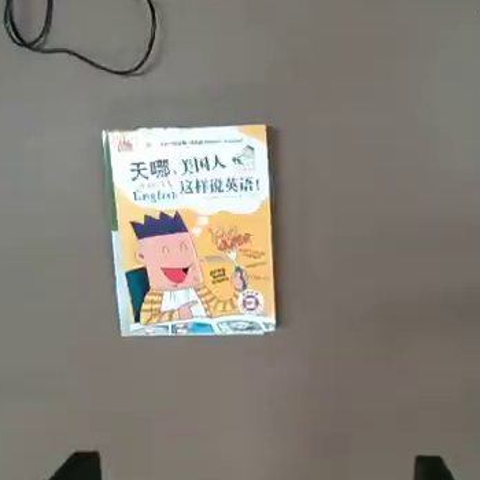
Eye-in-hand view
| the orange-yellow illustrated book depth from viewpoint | 59.4 centimeters. |
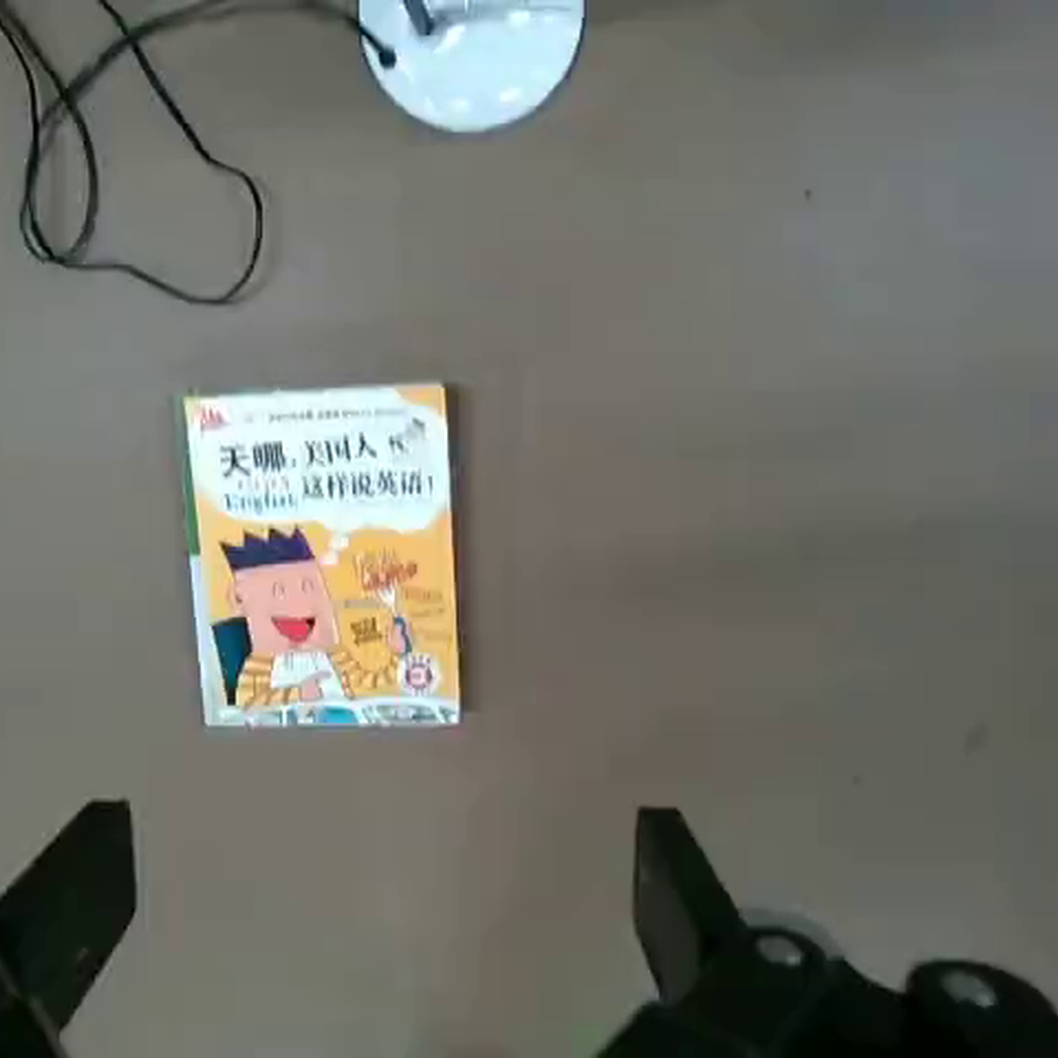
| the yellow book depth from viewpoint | 57.6 centimeters. |
